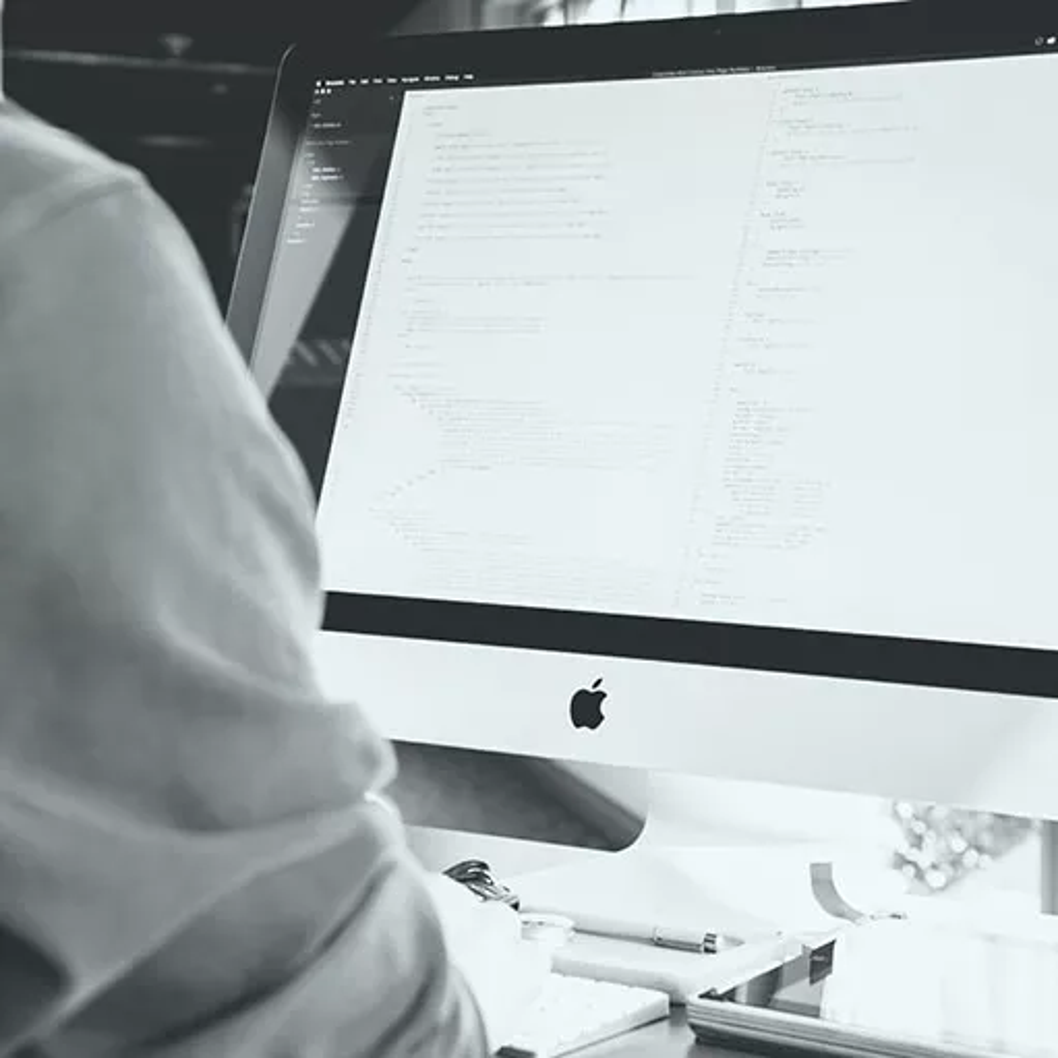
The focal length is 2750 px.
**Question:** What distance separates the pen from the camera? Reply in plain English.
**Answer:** It's about 1.62 m away.

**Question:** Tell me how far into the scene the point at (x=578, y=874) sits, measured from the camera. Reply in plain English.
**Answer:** Roughly 1.73 m from the viewpoint.

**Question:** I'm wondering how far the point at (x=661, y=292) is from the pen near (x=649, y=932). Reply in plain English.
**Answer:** About 0.38 m, straight-line.

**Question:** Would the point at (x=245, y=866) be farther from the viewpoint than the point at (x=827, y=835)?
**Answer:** Nope

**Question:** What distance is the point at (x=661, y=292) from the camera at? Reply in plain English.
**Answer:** Roughly 1.65 m.

